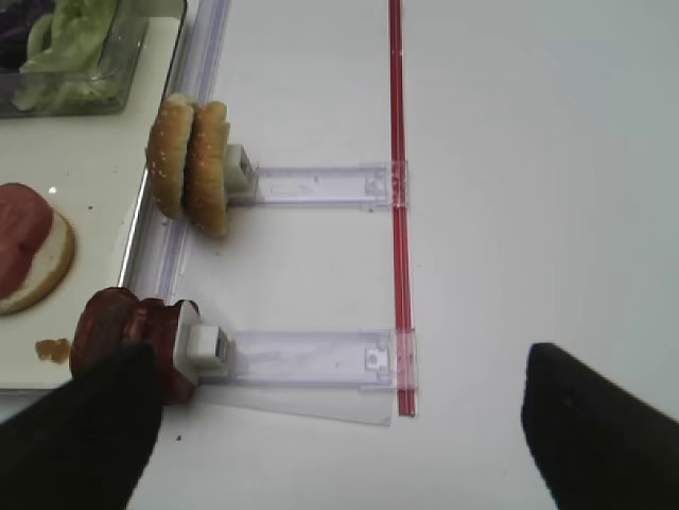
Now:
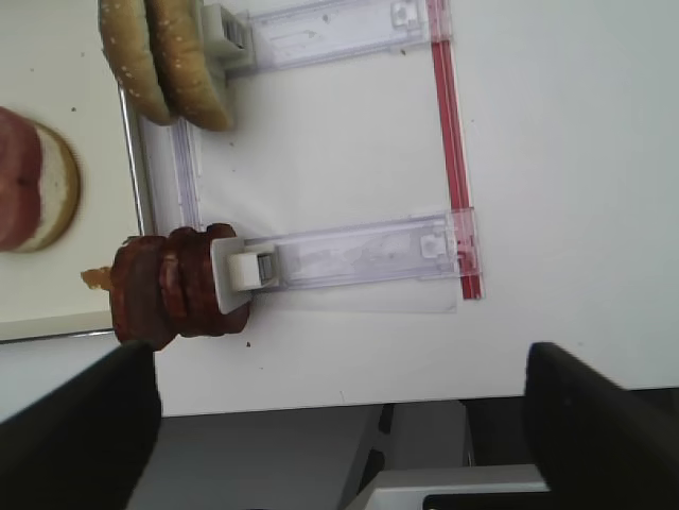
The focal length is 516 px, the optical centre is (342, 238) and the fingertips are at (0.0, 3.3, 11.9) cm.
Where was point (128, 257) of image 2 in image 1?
[106, 296]
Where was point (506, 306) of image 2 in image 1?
[438, 427]
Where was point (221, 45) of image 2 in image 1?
[234, 172]
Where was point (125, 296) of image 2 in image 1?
[92, 324]
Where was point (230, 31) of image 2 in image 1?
[243, 168]
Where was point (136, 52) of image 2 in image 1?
[176, 144]
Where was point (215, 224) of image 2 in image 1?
[185, 300]
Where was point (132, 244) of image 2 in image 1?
[111, 291]
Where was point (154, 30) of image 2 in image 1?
[193, 136]
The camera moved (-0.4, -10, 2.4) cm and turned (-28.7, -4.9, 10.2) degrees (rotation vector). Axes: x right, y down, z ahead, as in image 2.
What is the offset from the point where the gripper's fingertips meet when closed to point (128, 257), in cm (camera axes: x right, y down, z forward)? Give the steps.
Match in image 1: (106, 296)
Lens distortion: small
Without the rotation = (106, 296) rotated by (28.7, 4.9, -10.2) degrees = (138, 70)
Parallax in y = 70 - 257 = -187 px
Pixels from centre = 70 - 238 = -168 px
Depth = (focal length * move down - pixels from centre * move ahead) / parallax = (516 * (-10) - (-168) * 2.4) / (-187) = (-5160 - (-403.2)) / (-187) = -4756.8 / (-187) = 25.4 cm
Right of the camera = (x - centre x) * depth / focal length = (128 - 342) * 25.4 / 516 = -10.5 cm
Down from the camera = (y - centre y) * depth / focal length = (257 - 238) * 25.4 / 516 = 0.9 cm
From the fingertips = (right, down, depth) - fingertips = (-10.5, 0.9, 25.4) - (0.0, 3.3, 11.9) = (-10.5, -2.4, 13.5) cm
Would closing now pinch that exact spot? no
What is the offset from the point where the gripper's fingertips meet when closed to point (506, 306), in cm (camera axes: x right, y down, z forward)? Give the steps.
Match in image 1: (438, 427)
Lens distortion: small
Without the rotation = (438, 427) rotated by (28.7, 4.9, -10.2) degrees = (488, 139)
Parallax in y = 139 - 306 = -167 px
Pixels from centre = 139 - 238 = -99 px
Depth = (focal length * move down - pixels from centre * move ahead) / parallax = (516 * (-10) - (-99) * 2.4) / (-167) = (-5160 - (-237.6)) / (-167) = -4922.4 / (-167) = 29.5 cm
Right of the camera = (x - centre x) * depth / focal length = (506 - 342) * 29.5 / 516 = 9.4 cm
Down from the camera = (y - centre y) * depth / focal length = (306 - 238) * 29.5 / 516 = 3.9 cm
From the fingertips = (right, down, depth) - fingertips = (9.4, 3.9, 29.5) - (0.0, 3.3, 11.9) = (9.4, 0.6, 17.6) cm
Would closing now pinch that exact spot? no
